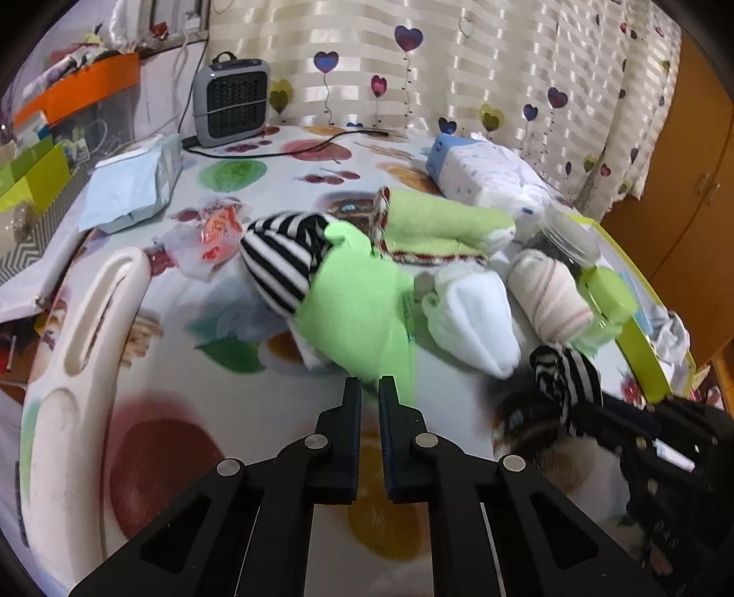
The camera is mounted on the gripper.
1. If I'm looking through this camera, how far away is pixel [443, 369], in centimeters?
Roughly 16.0 centimeters.
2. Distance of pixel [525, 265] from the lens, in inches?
About 7.2 inches from the camera.
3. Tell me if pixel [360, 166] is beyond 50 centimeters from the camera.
no
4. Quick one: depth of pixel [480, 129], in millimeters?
About 560 millimeters from the camera.
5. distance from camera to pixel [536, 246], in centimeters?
It's 21.3 centimeters away.
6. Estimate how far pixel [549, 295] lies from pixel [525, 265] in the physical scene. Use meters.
Estimated: 0.030 meters.
